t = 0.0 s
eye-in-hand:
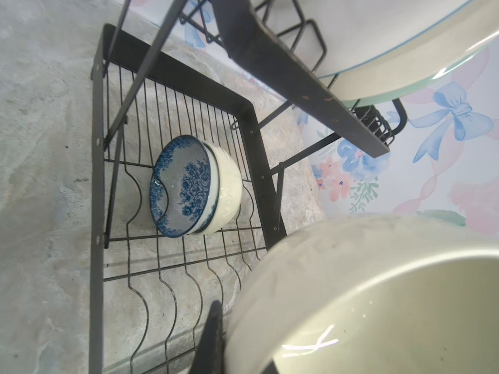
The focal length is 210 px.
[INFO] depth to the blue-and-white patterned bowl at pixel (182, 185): 11.6 inches.
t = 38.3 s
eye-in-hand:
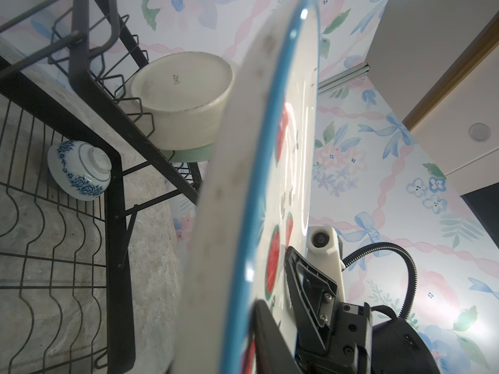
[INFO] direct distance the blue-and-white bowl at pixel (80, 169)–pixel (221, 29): 18.8 inches.
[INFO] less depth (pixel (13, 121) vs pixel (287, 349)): Pixel (287, 349).
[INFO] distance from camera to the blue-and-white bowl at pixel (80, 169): 13.5 inches.
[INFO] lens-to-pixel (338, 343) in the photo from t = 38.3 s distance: 7.1 inches.
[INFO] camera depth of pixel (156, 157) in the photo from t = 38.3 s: 9.2 inches.
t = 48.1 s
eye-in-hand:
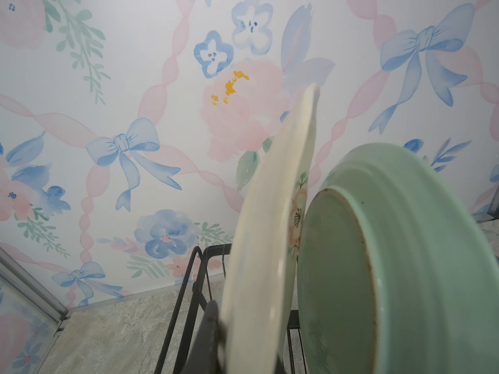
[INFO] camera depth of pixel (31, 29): 11.6 inches.
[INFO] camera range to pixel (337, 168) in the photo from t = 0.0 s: 29.3 inches.
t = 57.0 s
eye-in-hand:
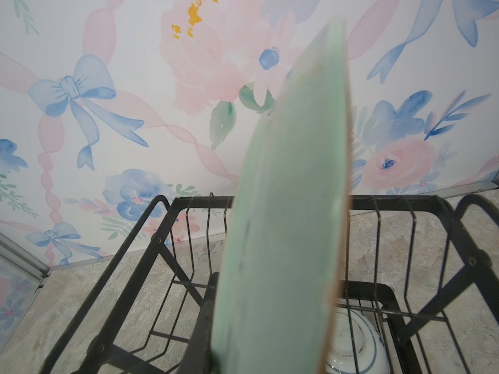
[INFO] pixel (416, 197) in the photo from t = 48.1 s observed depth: 3.9 inches.
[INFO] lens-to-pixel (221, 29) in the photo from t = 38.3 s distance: 22.0 inches.
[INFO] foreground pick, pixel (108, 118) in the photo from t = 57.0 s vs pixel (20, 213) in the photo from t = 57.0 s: Pixel (108, 118) in the photo from t = 57.0 s.
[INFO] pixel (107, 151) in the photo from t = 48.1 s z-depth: 15.3 inches.
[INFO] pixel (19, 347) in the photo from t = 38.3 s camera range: 8.9 inches.
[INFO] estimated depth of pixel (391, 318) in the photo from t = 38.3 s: 10.5 inches.
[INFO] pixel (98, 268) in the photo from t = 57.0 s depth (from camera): 20.0 inches.
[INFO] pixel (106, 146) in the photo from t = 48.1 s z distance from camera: 15.1 inches.
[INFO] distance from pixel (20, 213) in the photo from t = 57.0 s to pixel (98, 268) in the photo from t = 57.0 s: 8.3 inches.
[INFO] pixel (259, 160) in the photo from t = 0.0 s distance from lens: 16.6 inches.
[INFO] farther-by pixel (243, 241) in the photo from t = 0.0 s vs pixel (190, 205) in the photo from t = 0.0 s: 3.9 inches.
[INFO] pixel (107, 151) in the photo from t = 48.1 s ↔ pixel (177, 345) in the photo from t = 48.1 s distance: 15.8 inches.
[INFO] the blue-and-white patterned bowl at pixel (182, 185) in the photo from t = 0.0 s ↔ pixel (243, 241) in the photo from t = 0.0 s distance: 6.2 inches.
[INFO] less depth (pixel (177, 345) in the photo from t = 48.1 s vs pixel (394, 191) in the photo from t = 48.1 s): Pixel (394, 191) in the photo from t = 48.1 s.
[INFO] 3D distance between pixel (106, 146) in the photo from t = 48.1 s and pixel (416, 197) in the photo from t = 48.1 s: 18.1 inches.
